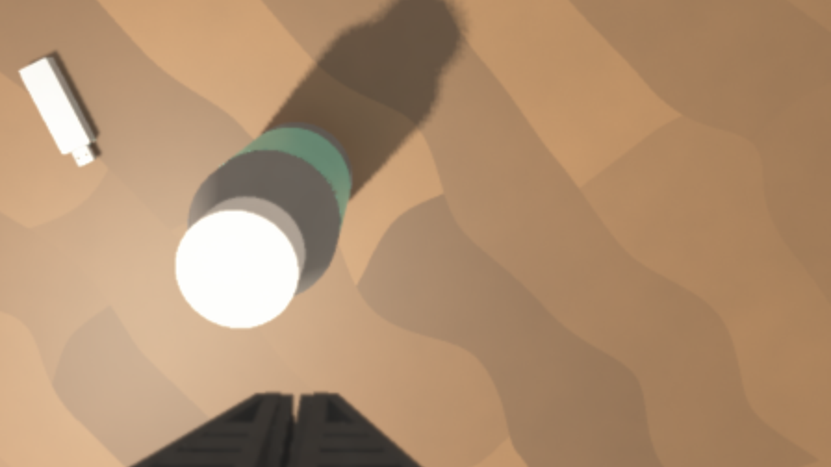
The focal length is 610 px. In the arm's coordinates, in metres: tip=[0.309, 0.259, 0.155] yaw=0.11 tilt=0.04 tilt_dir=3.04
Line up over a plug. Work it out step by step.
Plug: pixel (60, 110)
Where the gripper would land: (356, 185)
Gap right in the picture ~ -0.116 m
Gap up in the picture ~ 0.032 m
Picture right, in the arm's axes = (cos(yaw), sin(yaw)) = (cos(0.11), sin(0.11)) = (0.994, 0.110)
Picture up, in the arm's axes = (-sin(yaw), cos(yaw)) = (-0.110, 0.994)
Move = gap right * picture right + gap up * picture up = -0.116 * (0.994, 0.110) + 0.032 * (-0.110, 0.994) = (-0.119, 0.019) m
New position = tip + move = (0.309, 0.259) + (-0.119, 0.019) = (0.190, 0.278) m
Length of the move = sqrt((-0.119)**2 + 0.019**2) = 0.121 m
Lined up already (within 0.02 m)? 0.121 >= 0.02, so no
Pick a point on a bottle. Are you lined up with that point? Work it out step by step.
Bottle: pixel (264, 225)
Where the gripper would land: (356, 185)
Gap right in the picture ~ -0.016 m
Gap up in the picture ~ 0.016 m (as if seen from straight overhead; perspective puts the point's pixel below the landing spot)
Picture right, in the arm's axes = (cos(yaw), sin(yaw)) = (cos(0.11), sin(0.11)) = (0.994, 0.110)
Picture up, in the arm's axes = (-sin(yaw), cos(yaw)) = (-0.110, 0.994)
Move = gap right * picture right + gap up * picture up = -0.016 * (0.994, 0.110) + 0.016 * (-0.110, 0.994) = (-0.018, 0.014) m
New position = tip + move = (0.309, 0.259) + (-0.018, 0.014) = (0.291, 0.273) m
Length of the move = sqrt((-0.018)**2 + 0.014**2) = 0.023 m
Lined up (within 0.02 m)? 0.023 >= 0.02, so no
